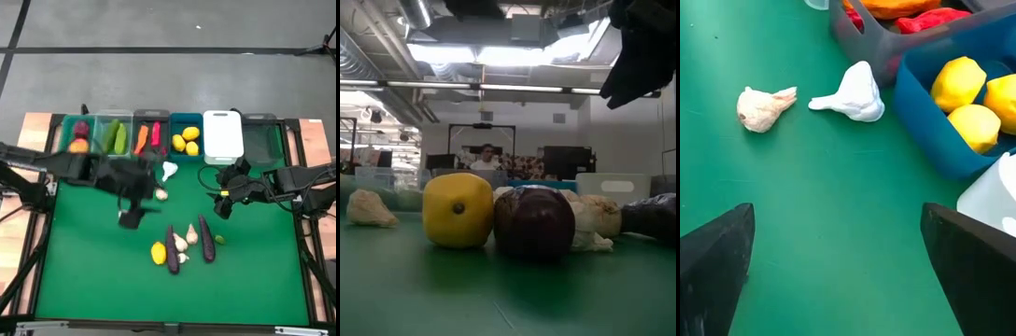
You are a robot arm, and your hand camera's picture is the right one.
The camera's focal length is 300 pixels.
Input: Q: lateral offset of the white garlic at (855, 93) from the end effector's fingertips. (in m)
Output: 0.034 m right
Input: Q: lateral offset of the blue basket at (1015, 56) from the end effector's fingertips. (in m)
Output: 0.238 m right
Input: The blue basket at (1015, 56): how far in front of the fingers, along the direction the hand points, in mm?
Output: 290 mm
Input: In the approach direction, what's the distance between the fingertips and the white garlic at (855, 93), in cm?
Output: 20.8 cm
